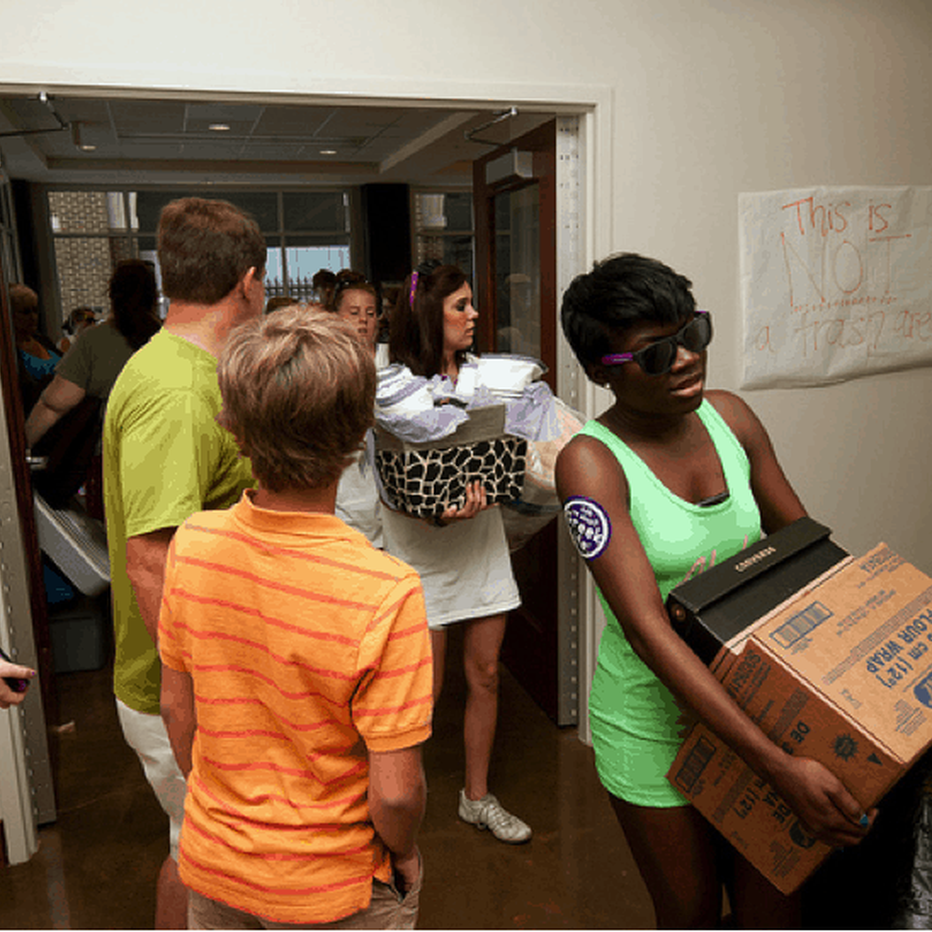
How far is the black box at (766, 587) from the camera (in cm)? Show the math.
Endpoints: (682, 639), (825, 526)
Real size ≈ 25.8 cm
Apparent size = √((825 - 682)² + (639 - 526)²) = 182 px
Focal length ≈ 840 px
Distance from the camera = focal length · real size / apparent size = 840 · 25.8 / 182 = 119.1 cm
